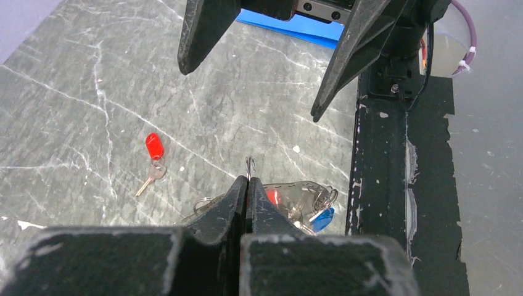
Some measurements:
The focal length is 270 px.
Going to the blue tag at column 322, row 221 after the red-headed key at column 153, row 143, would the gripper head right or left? right
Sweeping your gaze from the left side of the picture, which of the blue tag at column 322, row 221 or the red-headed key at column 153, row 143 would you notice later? the blue tag
